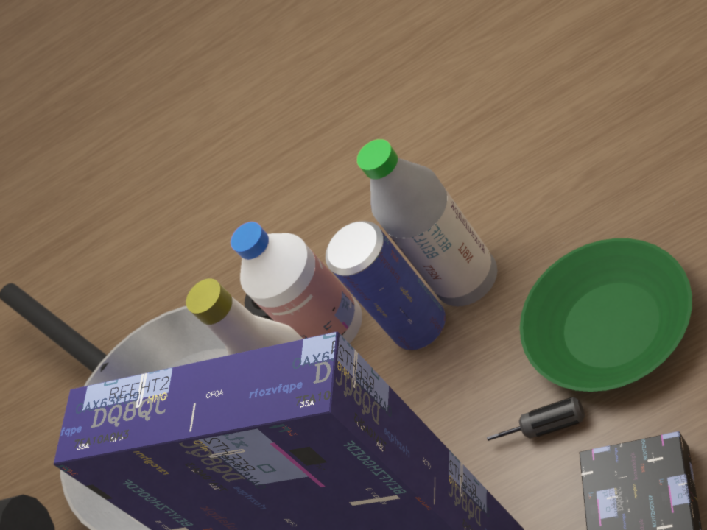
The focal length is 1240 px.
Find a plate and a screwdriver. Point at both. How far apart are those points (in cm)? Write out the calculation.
Plate: at (605, 314), depth: about 101.8 cm
Screwdriver: at (548, 419), depth: about 97.1 cm
Difference in the image plane: about 9.7 cm
Depth difference = 101.8 - 97.1 = 4.7 cm
Total distance = sqrt(difference in the image plane^2 + depth difference^2) = sqrt(9.7^2 + 4.7^2) = 10.8 cm
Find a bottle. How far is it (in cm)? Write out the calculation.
Position in the image: (427, 226)
Edge pixels: (395, 243), (452, 198)
Apparent size = sqrt((452 - 395)^2 + (243 - 198)^2) = 73 px
Actual size: about 6.0 cm
Distance from the camera = focal length * actual size / apparent size = 1240 * 6.0 / 73 = 101.9 cm
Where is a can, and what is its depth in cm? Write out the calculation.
Position in the image: (385, 285)
Edge pixels: (362, 306), (410, 266)
Apparent size = sqrt((410 - 362)^2 + (306 - 266)^2) = 62 px
Actual size: about 5.2 cm
Distance from the camera = focal length * actual size / apparent size = 1240 * 5.2 / 62 = 104.0 cm
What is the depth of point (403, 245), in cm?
103.5
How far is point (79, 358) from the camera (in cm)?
122.8
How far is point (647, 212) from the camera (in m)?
1.060
